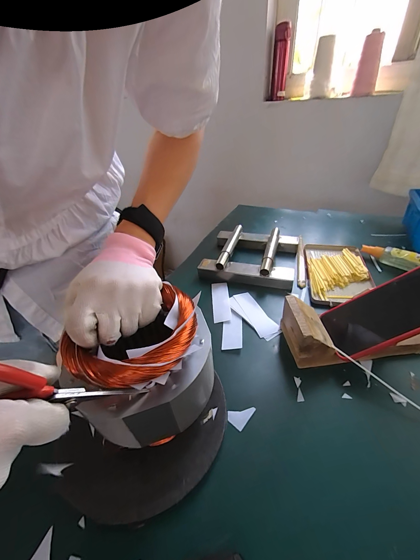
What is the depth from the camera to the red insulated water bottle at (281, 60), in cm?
90.4
